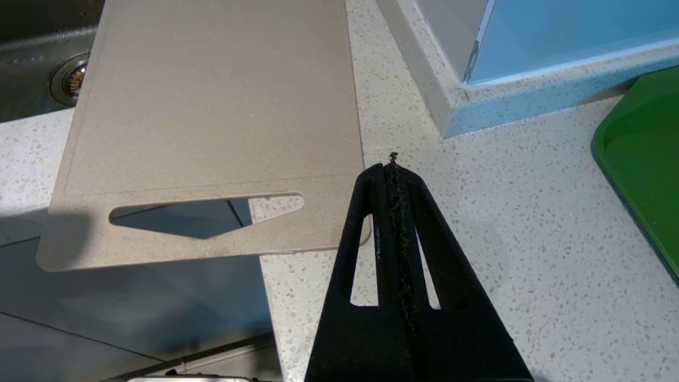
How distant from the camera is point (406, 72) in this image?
1.306ft

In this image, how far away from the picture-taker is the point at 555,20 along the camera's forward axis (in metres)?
0.294

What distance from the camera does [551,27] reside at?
29.9 cm

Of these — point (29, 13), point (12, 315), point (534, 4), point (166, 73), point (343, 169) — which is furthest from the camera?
point (29, 13)

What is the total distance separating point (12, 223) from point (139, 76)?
16.9cm

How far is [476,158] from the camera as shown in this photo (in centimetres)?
35.6

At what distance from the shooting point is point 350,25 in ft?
1.400

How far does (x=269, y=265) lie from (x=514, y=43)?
24.0 centimetres

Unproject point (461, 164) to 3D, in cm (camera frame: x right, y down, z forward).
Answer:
(10.2, -2.2, 35.5)

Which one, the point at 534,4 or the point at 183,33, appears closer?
the point at 534,4

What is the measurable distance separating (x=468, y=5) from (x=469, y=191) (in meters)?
0.139

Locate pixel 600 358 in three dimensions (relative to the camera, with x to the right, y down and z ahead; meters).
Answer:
(0.175, 0.112, 0.279)

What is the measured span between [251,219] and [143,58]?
0.208 m

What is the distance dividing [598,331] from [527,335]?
0.049 m

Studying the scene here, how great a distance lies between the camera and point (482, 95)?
333 millimetres

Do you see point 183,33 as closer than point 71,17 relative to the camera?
Yes

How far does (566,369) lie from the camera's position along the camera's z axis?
0.277 metres

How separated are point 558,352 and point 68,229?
37.8 centimetres

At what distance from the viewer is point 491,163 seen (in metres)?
0.354

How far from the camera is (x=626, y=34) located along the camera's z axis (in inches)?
12.88

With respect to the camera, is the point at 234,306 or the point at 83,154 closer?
the point at 83,154

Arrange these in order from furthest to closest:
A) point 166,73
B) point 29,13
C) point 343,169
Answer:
point 29,13, point 166,73, point 343,169

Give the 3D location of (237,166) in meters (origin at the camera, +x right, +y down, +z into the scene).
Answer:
(-0.087, -0.021, 0.363)
